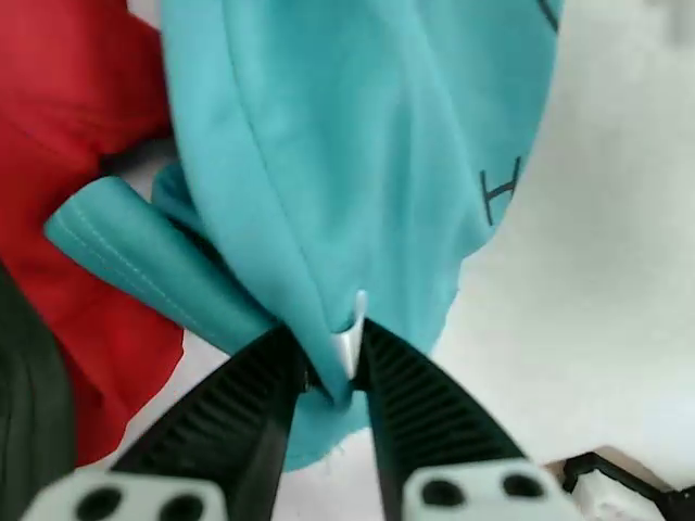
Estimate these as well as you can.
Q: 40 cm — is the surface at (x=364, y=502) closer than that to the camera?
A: yes
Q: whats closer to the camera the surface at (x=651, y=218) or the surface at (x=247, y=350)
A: the surface at (x=247, y=350)
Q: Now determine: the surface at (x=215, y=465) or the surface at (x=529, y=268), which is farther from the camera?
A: the surface at (x=529, y=268)
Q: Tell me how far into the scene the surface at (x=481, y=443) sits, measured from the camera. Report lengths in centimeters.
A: 8.5 cm
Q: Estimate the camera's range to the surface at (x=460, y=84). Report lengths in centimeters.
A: 15.7 cm
